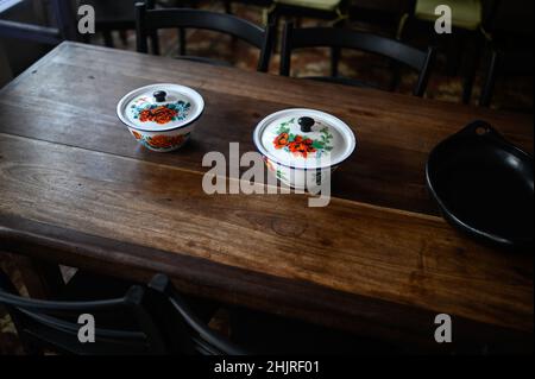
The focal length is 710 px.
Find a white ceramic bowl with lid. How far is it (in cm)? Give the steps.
Position in the image: (303, 145)
Edge pixels: (255, 144), (356, 145)
Size in the image = sqrt((356 - 255)^2 + (145 - 144)^2) = 101 px
Real size: about 20.2 cm
Depth = focal length * real size / size in the image = 710 * 20.2 / 101 = 142.0 cm
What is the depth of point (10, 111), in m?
1.614
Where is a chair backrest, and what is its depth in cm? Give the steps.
Position in the image: (357, 44)
Edge pixels: (283, 36), (432, 61)
Size in the image = sqrt((432 - 283)^2 + (61 - 36)^2) = 151 px
Real size: about 39.5 cm
Depth = focal length * real size / size in the image = 710 * 39.5 / 151 = 185.7 cm
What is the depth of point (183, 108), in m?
1.517
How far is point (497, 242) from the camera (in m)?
1.342
